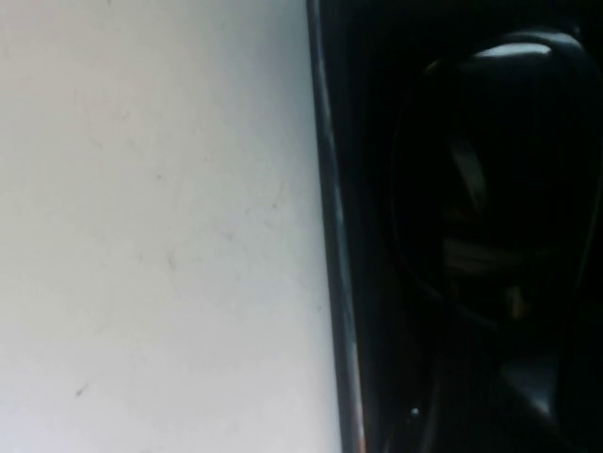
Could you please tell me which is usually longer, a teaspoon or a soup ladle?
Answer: A soup ladle is usually longer than a teaspoon.
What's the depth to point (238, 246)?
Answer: ~15 cm
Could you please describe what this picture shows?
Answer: The picture shows a close view of a pale, speckled surface on the left and a glossy black object with a rounded, curved shape on the right.
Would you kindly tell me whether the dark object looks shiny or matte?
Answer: It looks shiny, with bright reflections on it.
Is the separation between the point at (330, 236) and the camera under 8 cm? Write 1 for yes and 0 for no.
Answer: 0
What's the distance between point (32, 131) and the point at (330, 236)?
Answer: ~8 cm
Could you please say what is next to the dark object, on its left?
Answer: A pale surface with small dark marks is next to it on the left.
